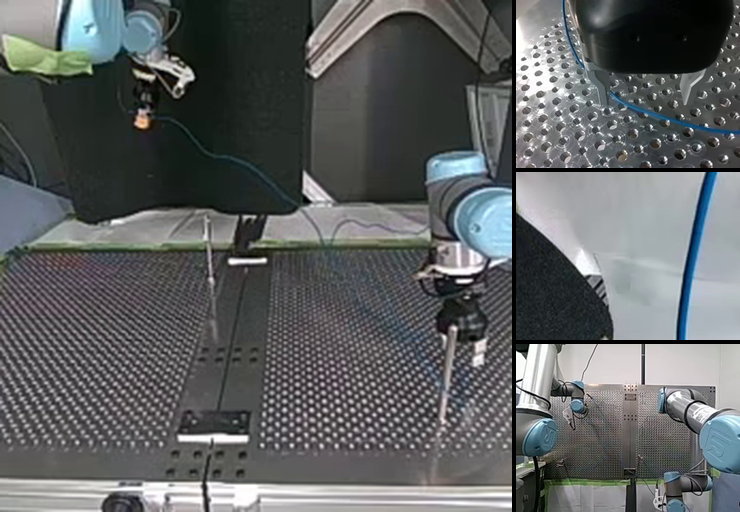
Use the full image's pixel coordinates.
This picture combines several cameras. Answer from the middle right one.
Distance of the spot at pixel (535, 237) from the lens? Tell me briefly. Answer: The spot at pixel (535, 237) lies at roughly 26.6 in from the camera.
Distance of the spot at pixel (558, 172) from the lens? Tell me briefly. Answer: The spot at pixel (558, 172) lies at roughly 24.2 in from the camera.
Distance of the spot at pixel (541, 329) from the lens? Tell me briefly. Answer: The spot at pixel (541, 329) lies at roughly 25.1 in from the camera.
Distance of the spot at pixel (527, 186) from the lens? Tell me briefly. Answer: The spot at pixel (527, 186) lies at roughly 25.7 in from the camera.
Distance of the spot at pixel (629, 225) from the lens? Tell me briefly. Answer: The spot at pixel (629, 225) lies at roughly 24.3 in from the camera.
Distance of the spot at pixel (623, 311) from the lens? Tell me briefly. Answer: The spot at pixel (623, 311) lies at roughly 28.3 in from the camera.
